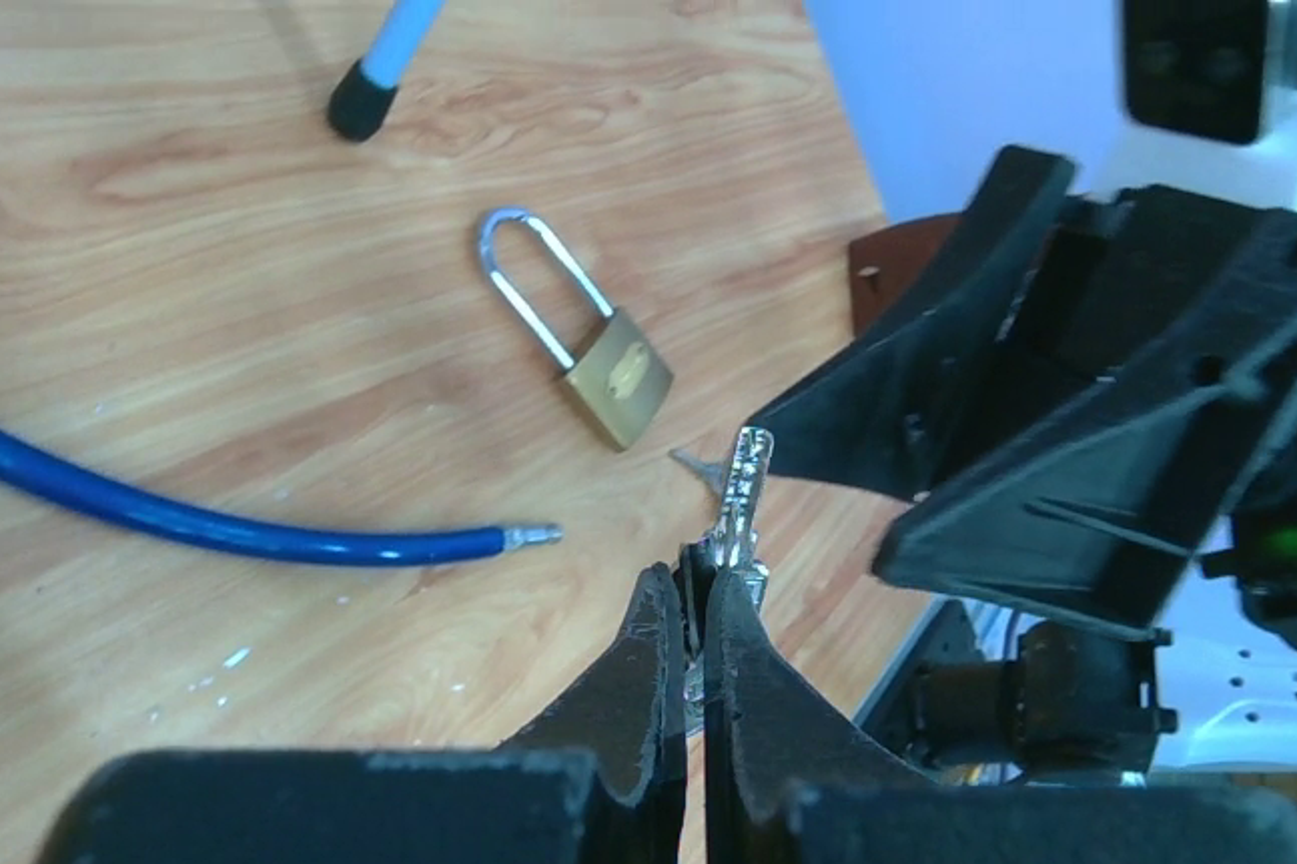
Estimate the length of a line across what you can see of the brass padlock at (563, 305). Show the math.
Actual size ≈ 11.5 cm
Edge pixels: (491, 211), (651, 420)
Apparent size = √((651 − 491)² + (420 − 211)²) = 263 px
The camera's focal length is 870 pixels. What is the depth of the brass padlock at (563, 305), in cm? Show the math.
Distance from the camera = focal length × actual size / apparent size = 870 × 11.5 / 263 = 38.0 cm
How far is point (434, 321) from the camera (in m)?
0.345
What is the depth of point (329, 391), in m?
0.305
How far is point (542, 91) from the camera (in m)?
0.420
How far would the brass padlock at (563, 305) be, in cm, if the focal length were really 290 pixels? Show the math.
Distance from the camera = focal length × actual size / apparent size = 290 × 11.5 / 263 = 12.7 cm
